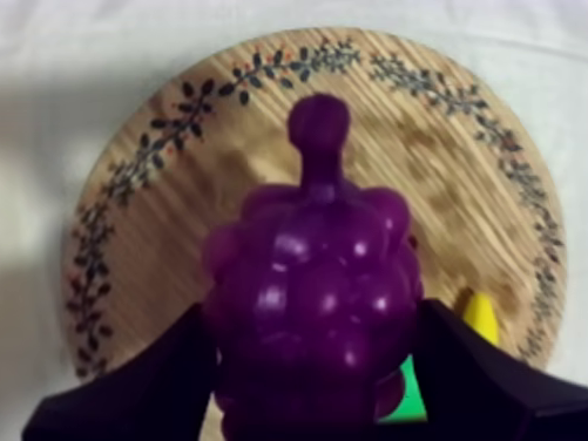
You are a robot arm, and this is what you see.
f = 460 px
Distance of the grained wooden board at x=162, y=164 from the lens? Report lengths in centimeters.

About 22.9 centimeters.

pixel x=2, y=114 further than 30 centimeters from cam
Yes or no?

No.

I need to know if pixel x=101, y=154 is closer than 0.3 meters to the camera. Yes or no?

Yes.

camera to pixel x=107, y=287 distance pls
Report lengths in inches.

About 8.9 inches.

